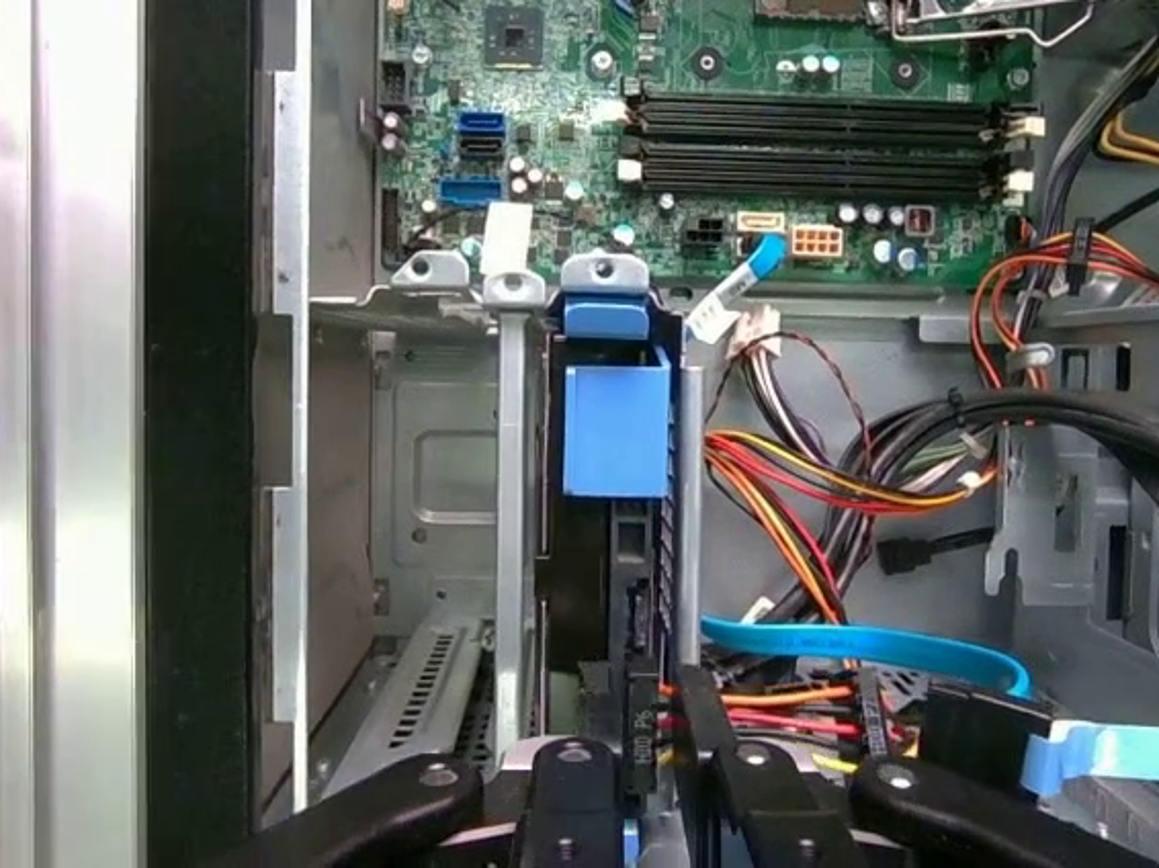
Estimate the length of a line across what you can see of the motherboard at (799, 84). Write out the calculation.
Actual span ≈ 24.6 cm
Edges: (380, 82), (1033, 86)
Apparent span = √((1033 - 380)² + (86 - 82)²) = 653 px
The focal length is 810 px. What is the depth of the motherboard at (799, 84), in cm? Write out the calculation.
Depth = focal length × actual span / apparent span = 810 × 24.6 / 653 = 30.5 cm
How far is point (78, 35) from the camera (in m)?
0.309
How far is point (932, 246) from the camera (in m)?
0.309
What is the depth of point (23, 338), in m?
0.312
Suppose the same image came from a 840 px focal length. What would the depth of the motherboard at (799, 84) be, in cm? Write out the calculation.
Depth = focal length × actual span / apparent span = 840 × 24.6 / 653 = 31.6 cm
